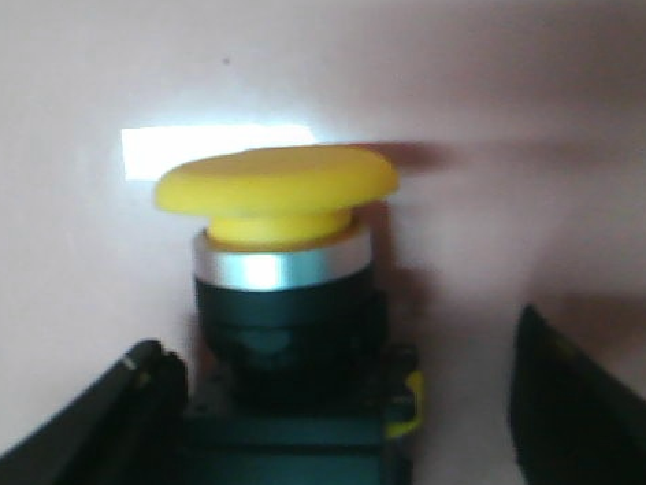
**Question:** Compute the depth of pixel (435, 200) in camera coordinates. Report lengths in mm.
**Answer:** 128 millimetres, roughly.

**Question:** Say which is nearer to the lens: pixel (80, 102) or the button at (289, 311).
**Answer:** The button at (289, 311) is nearer.

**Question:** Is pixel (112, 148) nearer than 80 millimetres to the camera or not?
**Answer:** no

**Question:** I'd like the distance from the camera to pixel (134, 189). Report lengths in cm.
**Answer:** 13.6 centimetres, roughly.

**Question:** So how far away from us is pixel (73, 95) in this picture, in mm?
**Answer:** Estimated at 132 millimetres.

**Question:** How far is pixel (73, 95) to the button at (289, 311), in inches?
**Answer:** Somewhere around 2.7 inches.

